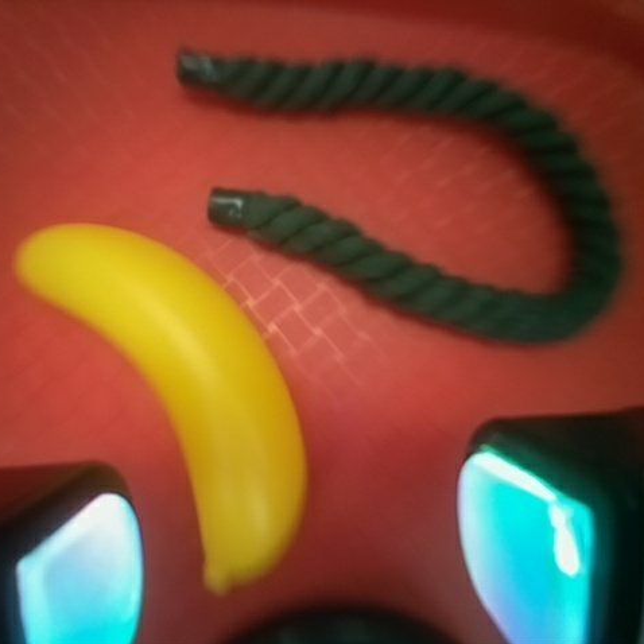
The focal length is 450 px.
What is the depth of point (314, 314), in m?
0.113
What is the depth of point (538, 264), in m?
0.117
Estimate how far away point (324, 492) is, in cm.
10.8
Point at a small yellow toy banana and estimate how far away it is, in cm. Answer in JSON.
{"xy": [185, 369], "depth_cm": 8.8}
